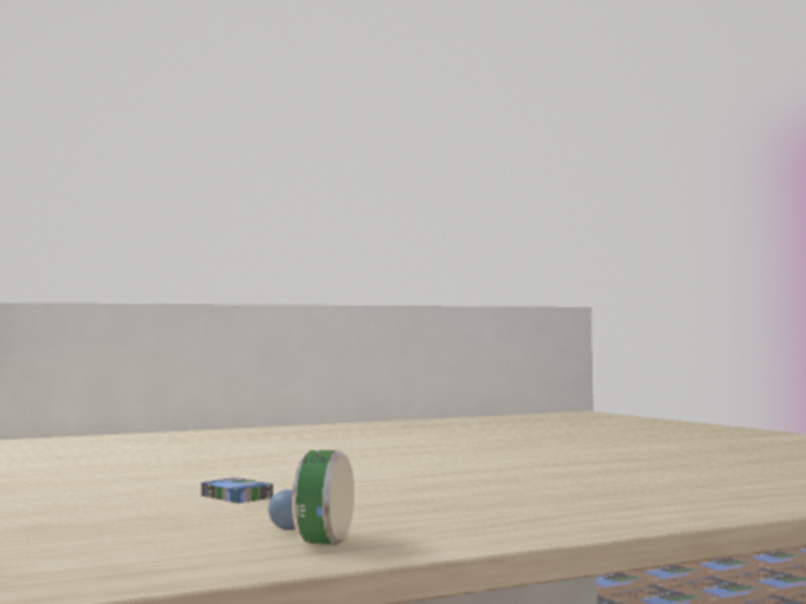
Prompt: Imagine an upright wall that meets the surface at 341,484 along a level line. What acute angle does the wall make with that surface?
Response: Approx. 0 deg

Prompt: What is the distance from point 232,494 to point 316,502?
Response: Approx. 0.272 meters

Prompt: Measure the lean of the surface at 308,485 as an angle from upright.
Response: Approx. 22 deg

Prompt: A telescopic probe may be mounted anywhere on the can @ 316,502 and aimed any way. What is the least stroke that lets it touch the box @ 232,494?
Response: Approx. 0.187 meters

